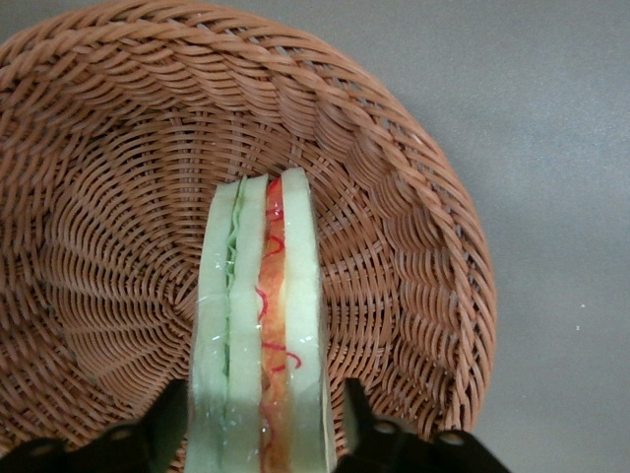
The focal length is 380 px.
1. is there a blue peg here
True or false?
False
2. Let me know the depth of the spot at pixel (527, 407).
23.2 cm
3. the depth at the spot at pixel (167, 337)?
22.9 cm
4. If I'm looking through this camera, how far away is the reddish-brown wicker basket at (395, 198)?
17.1 cm
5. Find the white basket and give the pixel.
I don't see the white basket anywhere in the frame.
